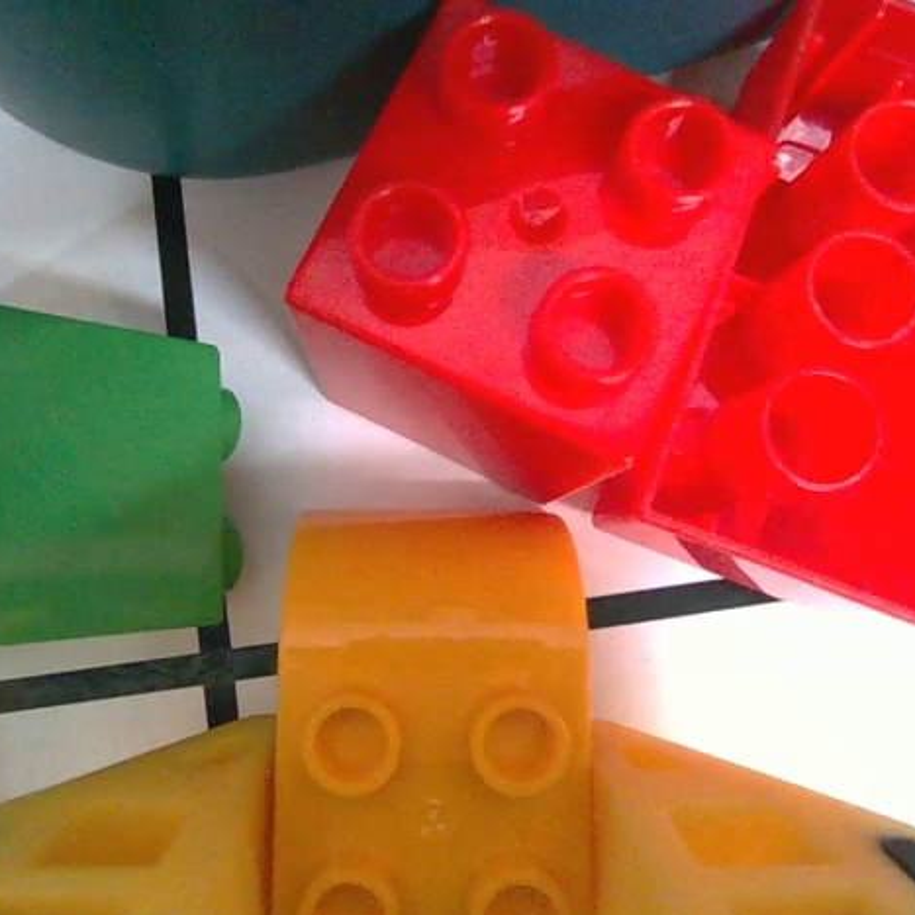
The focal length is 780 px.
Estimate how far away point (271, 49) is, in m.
0.072
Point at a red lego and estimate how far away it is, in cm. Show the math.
Pixel: (510, 279)
Endpoints: (354, 169), (700, 340)
Size in the image = sqrt((700 - 354)**2 + (340 - 169)**2) = 386 px
Real size ~ 3.2 cm
Distance = focal length * real size / size in the image = 780 * 3.2 / 386 = 6.5 cm
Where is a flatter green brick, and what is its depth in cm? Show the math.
Pixel: (44, 455)
Endpoints: (47, 640), (60, 319)
Size in the image = sqrt((60 - 47)**2 + (640 - 319)**2) = 321 px
Real size ~ 3.1 cm
Distance = focal length * real size / size in the image = 780 * 3.1 / 321 = 7.5 cm
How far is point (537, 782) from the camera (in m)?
0.074
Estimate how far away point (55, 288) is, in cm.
10.2
